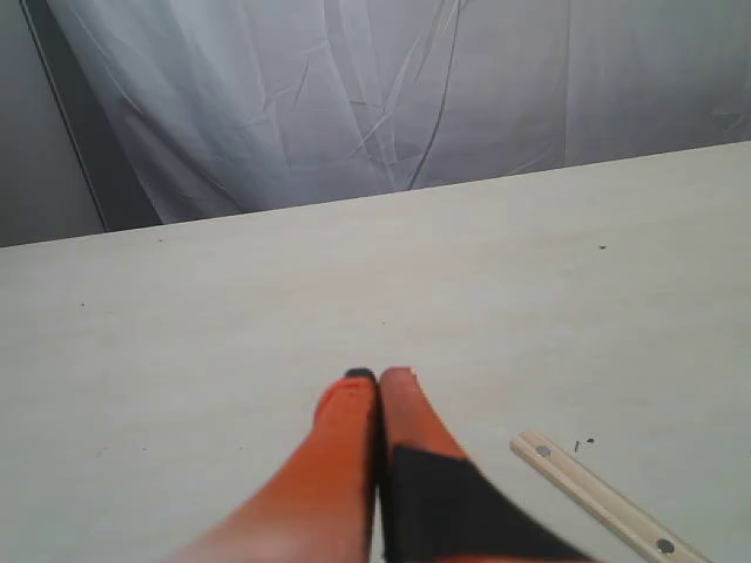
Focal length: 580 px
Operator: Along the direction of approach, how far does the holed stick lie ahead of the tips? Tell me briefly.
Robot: Roughly 0.141 m.
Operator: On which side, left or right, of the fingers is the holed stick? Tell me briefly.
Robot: Right, as far as I can tell.
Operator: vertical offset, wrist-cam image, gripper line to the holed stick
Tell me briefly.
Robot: 0.154 m down.
